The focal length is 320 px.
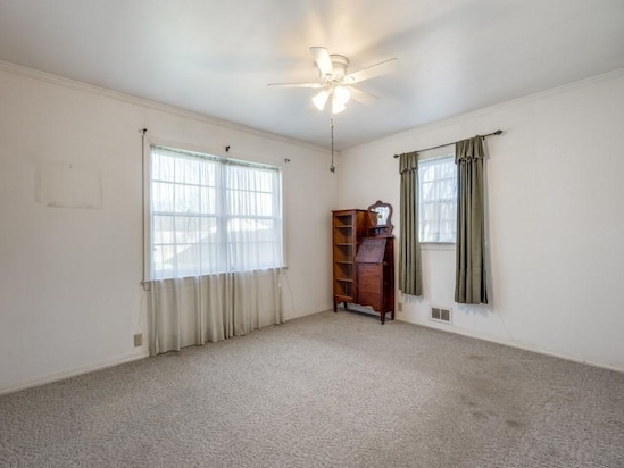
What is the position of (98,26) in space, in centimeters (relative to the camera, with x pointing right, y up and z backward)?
(-145, 141, -206)

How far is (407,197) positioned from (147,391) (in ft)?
12.1

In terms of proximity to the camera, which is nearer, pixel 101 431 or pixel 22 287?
pixel 101 431

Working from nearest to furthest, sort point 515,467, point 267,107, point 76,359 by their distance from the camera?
point 515,467
point 76,359
point 267,107

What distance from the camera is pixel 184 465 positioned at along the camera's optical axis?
1685 millimetres

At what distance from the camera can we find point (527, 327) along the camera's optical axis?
11.5 feet

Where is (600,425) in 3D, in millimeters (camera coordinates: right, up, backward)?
(1844, -1230, -2149)

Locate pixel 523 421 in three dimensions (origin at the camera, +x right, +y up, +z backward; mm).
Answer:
(1381, -1237, -2169)

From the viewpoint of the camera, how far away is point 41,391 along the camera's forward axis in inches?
95.0

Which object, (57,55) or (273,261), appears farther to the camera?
(273,261)

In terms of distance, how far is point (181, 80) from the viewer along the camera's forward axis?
2.81m

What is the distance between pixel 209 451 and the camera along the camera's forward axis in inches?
71.0

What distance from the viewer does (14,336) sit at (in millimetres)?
2432

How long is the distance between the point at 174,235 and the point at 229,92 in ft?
5.30

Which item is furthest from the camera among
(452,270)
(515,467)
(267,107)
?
(452,270)

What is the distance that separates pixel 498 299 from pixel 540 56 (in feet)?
7.92

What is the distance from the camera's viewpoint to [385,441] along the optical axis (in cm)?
194

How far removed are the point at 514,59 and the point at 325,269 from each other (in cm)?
347

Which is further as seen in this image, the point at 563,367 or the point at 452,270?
the point at 452,270

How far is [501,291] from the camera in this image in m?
3.67

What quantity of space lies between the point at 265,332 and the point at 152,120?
2809 mm

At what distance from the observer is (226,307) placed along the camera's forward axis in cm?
379

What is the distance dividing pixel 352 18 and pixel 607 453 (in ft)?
9.83
